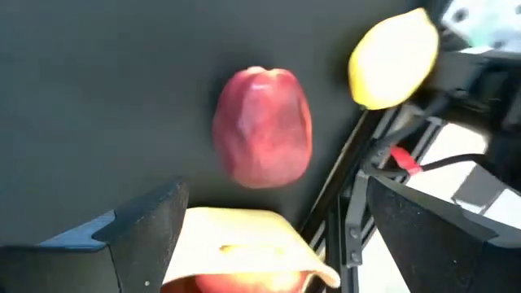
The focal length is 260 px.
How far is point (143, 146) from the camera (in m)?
0.193
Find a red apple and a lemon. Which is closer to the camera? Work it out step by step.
Red apple: pixel (263, 125), depth ≈ 15.4 cm
Lemon: pixel (395, 57), depth ≈ 17.6 cm
Depths: 15.4 < 17.6
Closer to the camera: red apple
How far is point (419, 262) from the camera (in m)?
0.078
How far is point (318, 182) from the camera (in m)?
0.254
